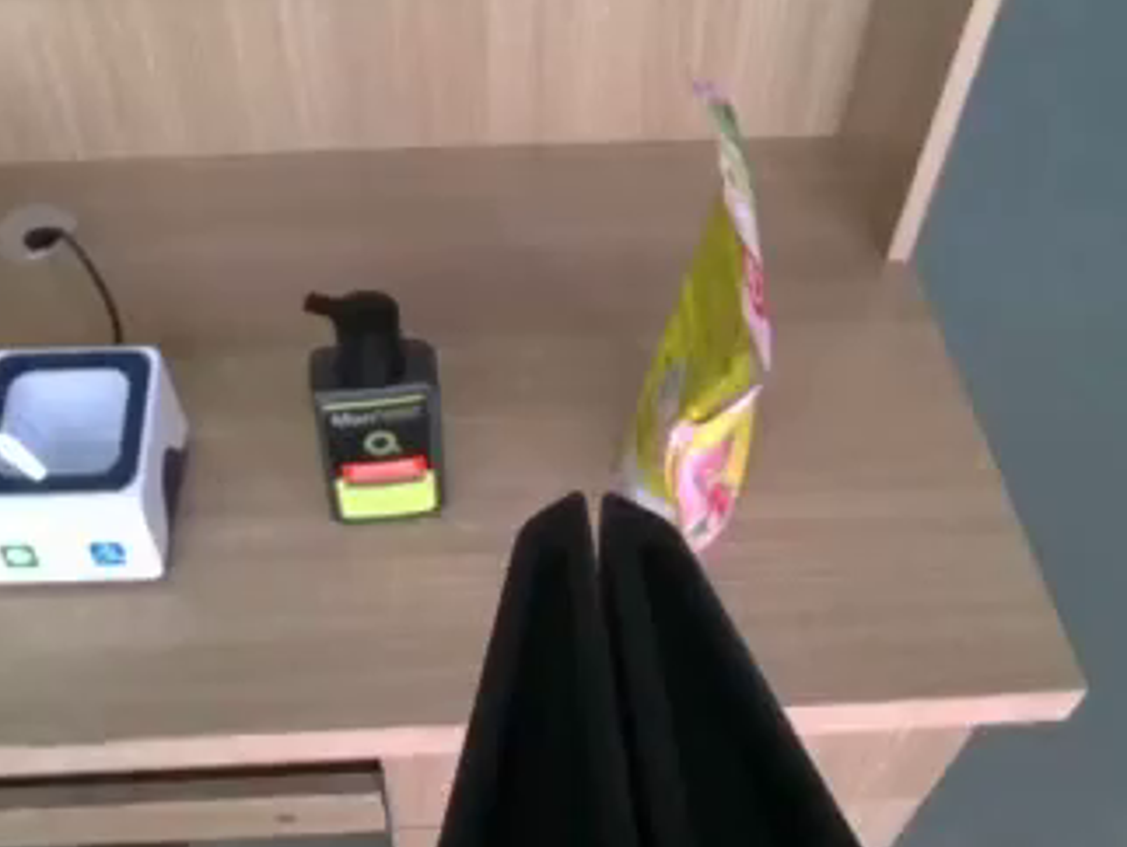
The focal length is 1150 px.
**If this photo were flipped horizontally, which side would the white barcode scanner be on, left or right?**
right

**A curtain drawn sideways across the camera's view hides the white barcode scanner sooner than the dark pump bottle at (372, 428). Was it drawn from the left or right?**
left

